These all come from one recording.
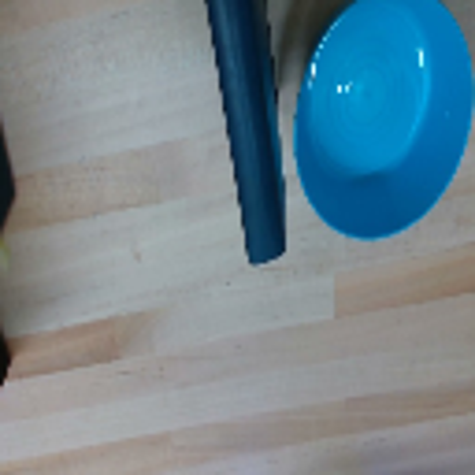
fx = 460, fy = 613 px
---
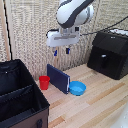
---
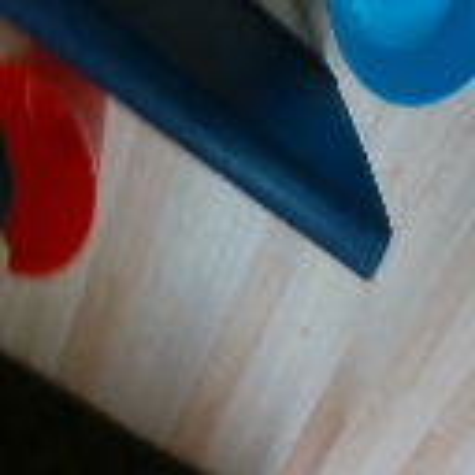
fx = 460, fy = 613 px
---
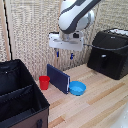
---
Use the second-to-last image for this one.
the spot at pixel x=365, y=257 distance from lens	0.160 m
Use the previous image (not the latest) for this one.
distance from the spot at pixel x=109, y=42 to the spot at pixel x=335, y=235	0.086 m
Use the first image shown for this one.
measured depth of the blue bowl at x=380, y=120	0.367 m
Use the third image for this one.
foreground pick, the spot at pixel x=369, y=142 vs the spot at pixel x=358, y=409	the spot at pixel x=369, y=142
